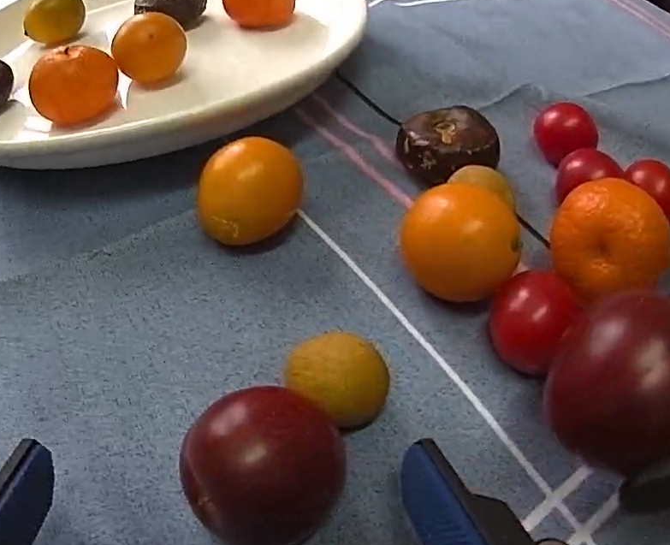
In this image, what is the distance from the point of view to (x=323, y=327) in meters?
0.161

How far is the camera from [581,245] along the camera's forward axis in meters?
0.154

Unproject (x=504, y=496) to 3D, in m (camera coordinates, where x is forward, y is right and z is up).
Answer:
(0.127, 0.048, -0.058)

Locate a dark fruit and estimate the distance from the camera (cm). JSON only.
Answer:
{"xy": [446, 139], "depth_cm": 19.7}

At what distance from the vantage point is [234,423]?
0.104 metres

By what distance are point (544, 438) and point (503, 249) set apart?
56 millimetres

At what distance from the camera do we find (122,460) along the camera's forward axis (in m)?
0.127

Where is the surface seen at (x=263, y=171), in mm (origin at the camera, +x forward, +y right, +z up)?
(170, -23, 33)

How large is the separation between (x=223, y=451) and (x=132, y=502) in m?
0.042

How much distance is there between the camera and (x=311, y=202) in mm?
201

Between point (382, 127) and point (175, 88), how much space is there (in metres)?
0.103

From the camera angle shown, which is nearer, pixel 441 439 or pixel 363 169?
pixel 441 439

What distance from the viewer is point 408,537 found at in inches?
4.71

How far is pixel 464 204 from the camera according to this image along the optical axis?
0.506 ft

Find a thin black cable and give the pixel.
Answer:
[363, 98]

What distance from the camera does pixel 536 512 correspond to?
0.123 meters

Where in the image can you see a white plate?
(303, 61)

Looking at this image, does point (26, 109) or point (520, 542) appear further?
point (26, 109)

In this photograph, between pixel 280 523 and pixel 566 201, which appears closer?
pixel 280 523

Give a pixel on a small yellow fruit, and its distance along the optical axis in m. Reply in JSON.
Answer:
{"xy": [337, 379], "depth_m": 0.129}

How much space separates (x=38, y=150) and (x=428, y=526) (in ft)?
0.575
